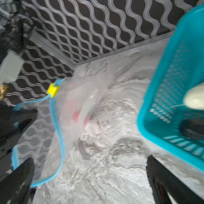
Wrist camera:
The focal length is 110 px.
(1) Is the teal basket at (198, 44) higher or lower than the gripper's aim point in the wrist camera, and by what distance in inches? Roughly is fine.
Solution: 3 in up
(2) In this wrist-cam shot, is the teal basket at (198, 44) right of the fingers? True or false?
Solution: True
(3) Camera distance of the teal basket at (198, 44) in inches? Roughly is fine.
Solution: 10 in
